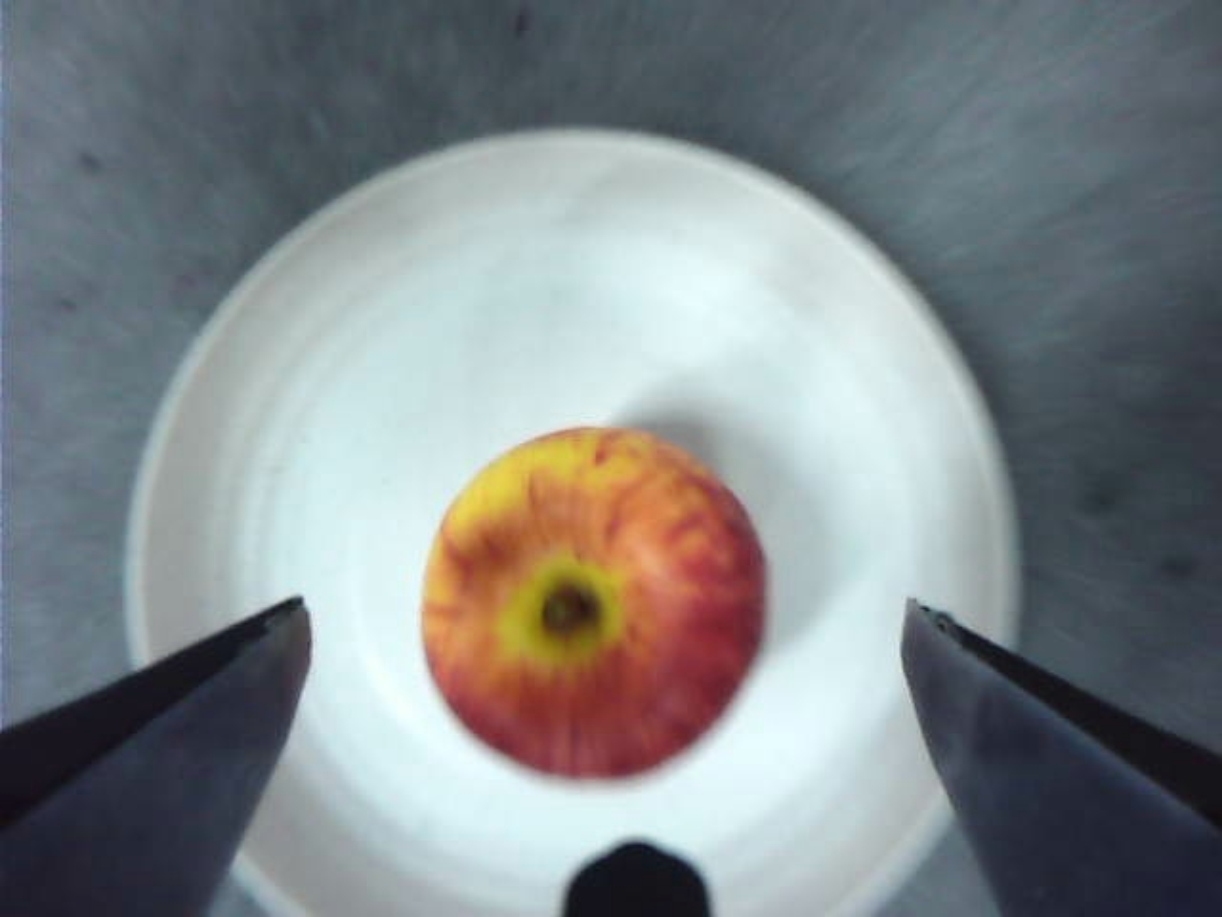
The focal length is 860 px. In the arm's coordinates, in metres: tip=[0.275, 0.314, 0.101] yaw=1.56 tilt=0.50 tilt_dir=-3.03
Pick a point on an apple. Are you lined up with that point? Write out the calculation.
Apple: at (590, 600)
Going straight down, the gripper lands at: (631, 616)
Error right in the picture ≈ -0.007 m
Error up in the picture ≈ 0.002 m
Picture right, in the arm's axes = (cos(yaw), sin(yaw)) = (cos(1.56), sin(1.56)) = (0.011, 1.000)
Picture up, in the arm's axes = (-sin(yaw), cos(yaw)) = (-1.000, 0.011)
Move = error right · picture right + error up · picture up = -0.007 · (0.011, 1.000) + 0.002 · (-1.000, 0.011) = (-0.002, -0.007) m
New position = tip + move = (0.275, 0.314) + (-0.002, -0.007) = (0.273, 0.307) m
Length of the move = √((-0.002)² + (-0.007)²) = 0.007 m
Lined up (within 0.02 m)? 0.007 < 0.02, so yes
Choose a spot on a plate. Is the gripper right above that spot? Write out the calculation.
Plate: at (575, 289)
Going straight down, the gripper lands at: (631, 616)
Error right in the picture ≈ -0.018 m
Error up in the picture ≈ 0.079 m
Picture right, in the arm's axes = (cos(yaw), sin(yaw)) = (cos(1.56), sin(1.56)) = (0.011, 1.000)
Picture up, in the arm's axes = (-sin(yaw), cos(yaw)) = (-1.000, 0.011)
Move = error right · picture right + error up · picture up = -0.018 · (0.011, 1.000) + 0.079 · (-1.000, 0.011) = (-0.079, -0.017) m
New position = tip + move = (0.275, 0.314) + (-0.079, -0.017) = (0.196, 0.297) m
Length of the move = √((-0.079)² + (-0.017)²) = 0.081 m
Lined up (within 0.02 m)? 0.081 ≥ 0.02, so no
